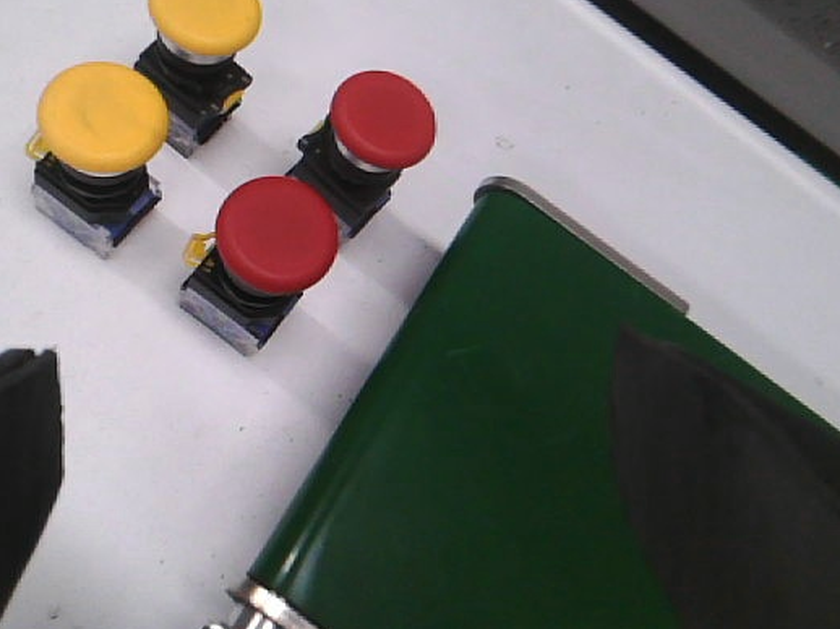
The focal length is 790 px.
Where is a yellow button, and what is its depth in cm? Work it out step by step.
Location: (206, 7)
Opposite edges: (150, 8), (260, 8)
Apparent size = 260 − 150 = 110 px
Real size ≈ 3.7 cm
Distance = focal length × real size / apparent size = 790 × 3.7 / 110 = 26.6 cm
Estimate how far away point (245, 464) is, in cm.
28.1
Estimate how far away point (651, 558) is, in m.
0.097
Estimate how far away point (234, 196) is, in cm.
24.2
